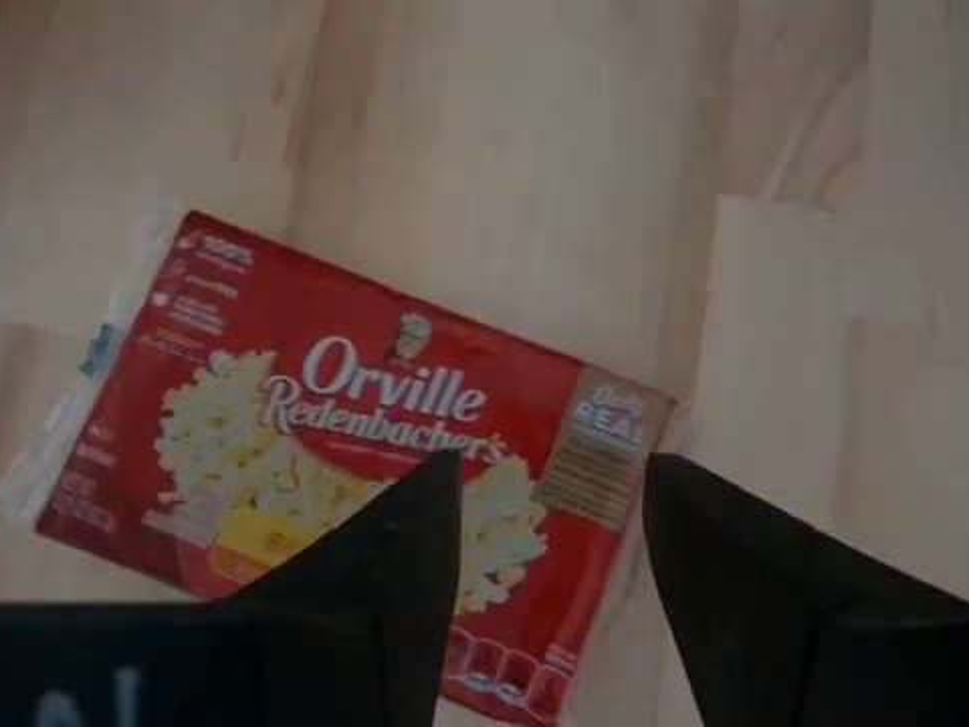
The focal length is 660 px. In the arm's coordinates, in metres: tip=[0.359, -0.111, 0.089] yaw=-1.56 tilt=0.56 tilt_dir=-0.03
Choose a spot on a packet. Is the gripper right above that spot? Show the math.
Packet: pixel (279, 380)
Where the gripper would land: (529, 494)
Gap right in the picture ≈ -0.077 m
Gap up in the picture ≈ 0.035 m
Picture right, in the arm's axes = (cos(yaw), sin(yaw)) = (cos(-1.56), sin(-1.56)) = (0.011, -1.000)
Picture up, in the arm's axes = (-sin(yaw), cos(yaw)) = (1.000, 0.011)
Move = gap right · picture right + gap up · picture up = -0.077 · (0.011, -1.000) + 0.035 · (1.000, 0.011) = (0.034, 0.077) m
Goal = tip + move = (0.359, -0.111) + (0.034, 0.077) = (0.393, -0.034) m
Distance to move = √(0.034² + 0.077²) = 0.084 m
Lined up (within 0.02 m)? 0.084 ≥ 0.02, so no
